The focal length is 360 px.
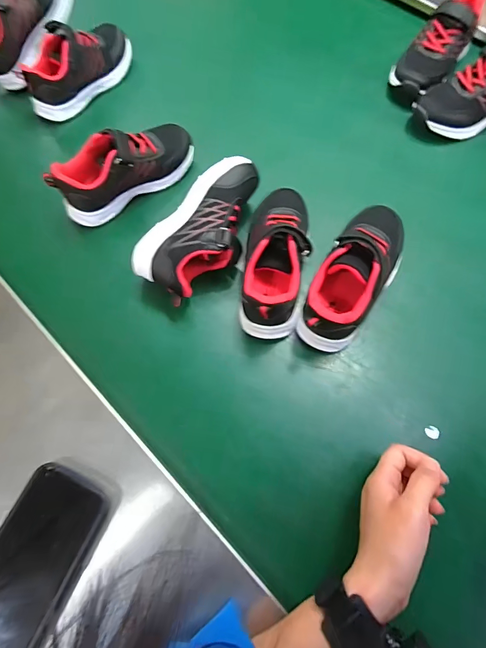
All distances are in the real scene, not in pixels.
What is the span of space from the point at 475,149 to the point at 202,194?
1.313 feet

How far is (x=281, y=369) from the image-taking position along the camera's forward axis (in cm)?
41.5

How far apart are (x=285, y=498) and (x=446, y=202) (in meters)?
0.426

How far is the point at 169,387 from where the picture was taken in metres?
0.399

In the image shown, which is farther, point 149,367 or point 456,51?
point 456,51

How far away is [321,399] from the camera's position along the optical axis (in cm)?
39.6

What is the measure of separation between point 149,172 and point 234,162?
119 mm

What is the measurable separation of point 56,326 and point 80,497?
0.213 m

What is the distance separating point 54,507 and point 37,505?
0.015m

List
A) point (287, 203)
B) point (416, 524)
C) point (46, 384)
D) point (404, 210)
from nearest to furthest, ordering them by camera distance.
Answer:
point (416, 524)
point (46, 384)
point (287, 203)
point (404, 210)

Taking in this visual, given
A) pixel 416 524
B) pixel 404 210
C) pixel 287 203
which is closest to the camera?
pixel 416 524

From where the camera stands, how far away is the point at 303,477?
366mm

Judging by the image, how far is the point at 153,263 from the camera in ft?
1.304

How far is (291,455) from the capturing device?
377 mm

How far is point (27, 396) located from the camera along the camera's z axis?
0.373 metres

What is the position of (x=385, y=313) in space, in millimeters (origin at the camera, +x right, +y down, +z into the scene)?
(170, -13, 430)

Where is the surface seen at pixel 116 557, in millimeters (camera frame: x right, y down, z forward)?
(-113, 210, 322)

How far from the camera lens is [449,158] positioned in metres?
0.501

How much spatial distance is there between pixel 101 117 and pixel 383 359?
1.770 feet

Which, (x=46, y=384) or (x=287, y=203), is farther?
(x=287, y=203)

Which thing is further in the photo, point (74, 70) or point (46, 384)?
point (74, 70)

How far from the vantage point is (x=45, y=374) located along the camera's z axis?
384mm

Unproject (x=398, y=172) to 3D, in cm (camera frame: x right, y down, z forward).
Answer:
(21.8, -21.3, 50.5)
